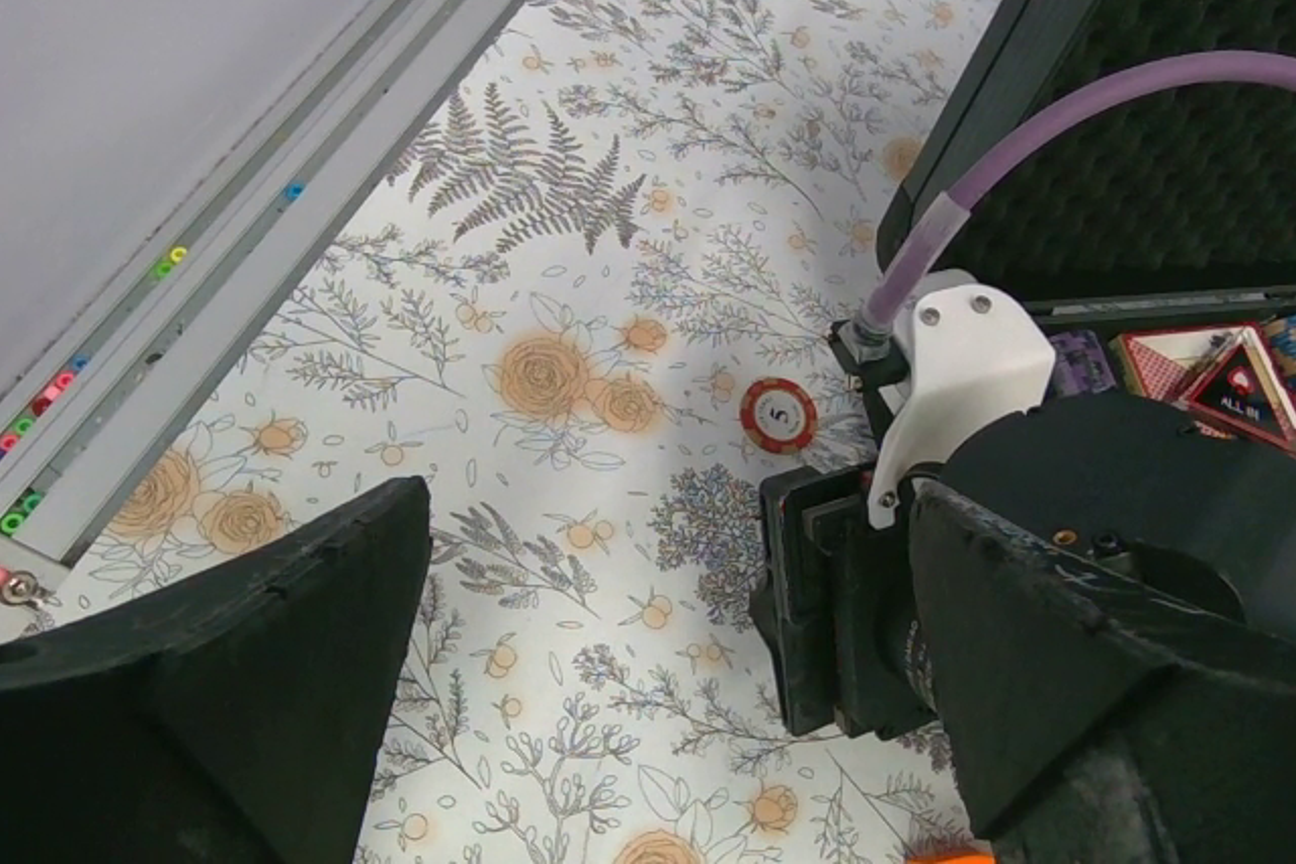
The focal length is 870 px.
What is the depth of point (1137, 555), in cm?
16.1
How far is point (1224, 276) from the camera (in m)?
0.460
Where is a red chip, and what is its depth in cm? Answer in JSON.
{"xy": [776, 413], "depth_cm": 43.1}
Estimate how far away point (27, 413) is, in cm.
39.3
